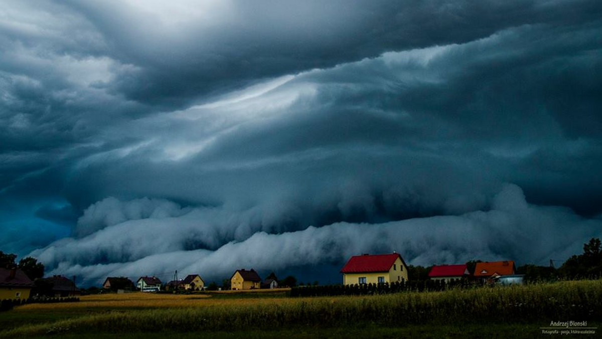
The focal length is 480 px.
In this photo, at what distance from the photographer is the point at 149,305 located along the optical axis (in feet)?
206

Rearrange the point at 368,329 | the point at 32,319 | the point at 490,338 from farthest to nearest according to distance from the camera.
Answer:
the point at 32,319 > the point at 368,329 > the point at 490,338

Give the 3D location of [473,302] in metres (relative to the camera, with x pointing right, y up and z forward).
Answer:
(9.08, -7.02, 25.36)

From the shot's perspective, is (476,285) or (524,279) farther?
(524,279)

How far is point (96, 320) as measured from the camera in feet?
105

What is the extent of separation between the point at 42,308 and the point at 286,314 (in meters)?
52.0

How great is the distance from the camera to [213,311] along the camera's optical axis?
30.6 m

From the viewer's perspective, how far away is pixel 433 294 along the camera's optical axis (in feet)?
89.4

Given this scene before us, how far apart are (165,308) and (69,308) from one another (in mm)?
17388

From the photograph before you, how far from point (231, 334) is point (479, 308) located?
504 inches

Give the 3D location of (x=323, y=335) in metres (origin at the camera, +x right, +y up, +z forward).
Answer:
(1.08, -8.05, 23.34)

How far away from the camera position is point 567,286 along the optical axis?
24.8 m

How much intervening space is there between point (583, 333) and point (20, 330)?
107 feet

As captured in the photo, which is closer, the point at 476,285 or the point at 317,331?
the point at 317,331

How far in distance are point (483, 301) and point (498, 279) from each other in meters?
30.1

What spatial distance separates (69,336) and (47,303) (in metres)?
59.0

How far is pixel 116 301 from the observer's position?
3108 inches

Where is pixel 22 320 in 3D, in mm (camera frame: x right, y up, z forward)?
(-26184, -14190, 45281)

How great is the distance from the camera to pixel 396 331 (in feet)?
73.7

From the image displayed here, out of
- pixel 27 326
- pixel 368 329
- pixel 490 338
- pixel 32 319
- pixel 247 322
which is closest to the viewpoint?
pixel 490 338

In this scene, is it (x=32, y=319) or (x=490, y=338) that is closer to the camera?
(x=490, y=338)

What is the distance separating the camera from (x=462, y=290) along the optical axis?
2780 cm

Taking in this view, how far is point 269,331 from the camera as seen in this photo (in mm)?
25812
